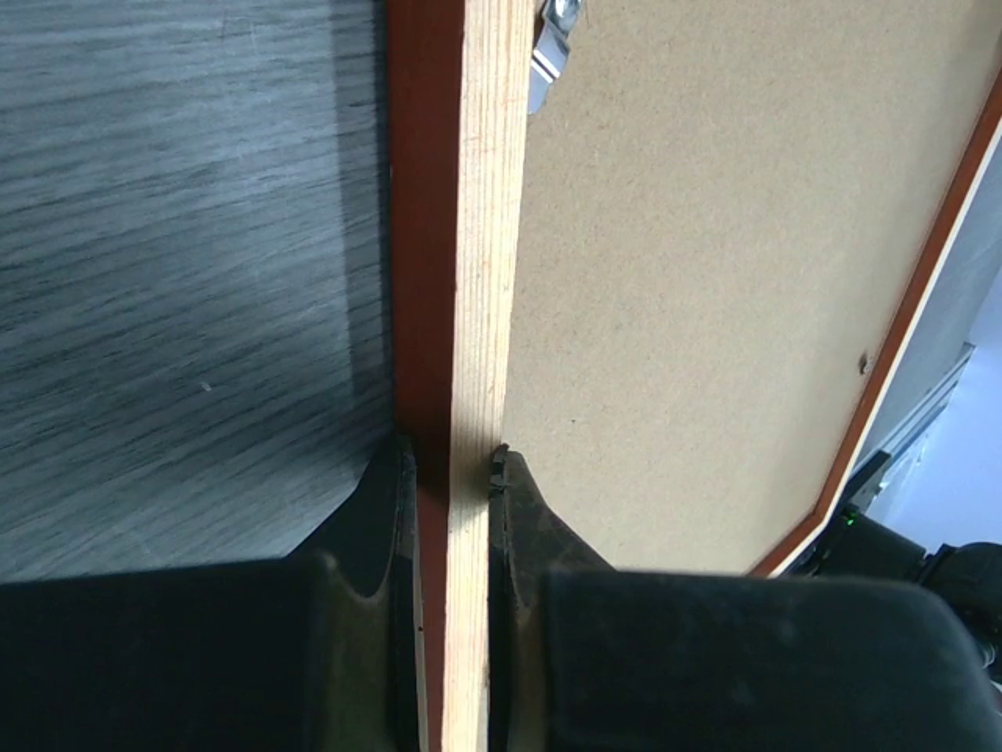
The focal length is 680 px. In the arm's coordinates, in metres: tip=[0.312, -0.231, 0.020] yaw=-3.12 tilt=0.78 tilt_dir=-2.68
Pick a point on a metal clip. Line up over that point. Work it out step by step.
Metal clip: pixel (556, 55)
Going straight down, the gripper lands at: (430, 437)
Error right in the image ≈ 0.028 m
Error up in the image ≈ 0.079 m
Image right, in the arm's axes = (cos(yaw), sin(yaw)) = (cos(-3.12), sin(-3.12)) = (-1.000, -0.022)
Image up, in the arm's axes = (-sin(yaw), cos(yaw)) = (0.022, -1.000)
Move = error right * image right + error up * image up = 0.028 * (-1.000, -0.022) + 0.079 * (0.022, -1.000) = (-0.026, -0.080) m
Goal = tip + move = (0.312, -0.231) + (-0.026, -0.080) = (0.286, -0.311) m
Length of the move = sqrt((-0.026)^2 + (-0.080)^2) = 0.084 m
Already lined up (within 0.02 m)? 0.084 >= 0.02, so no
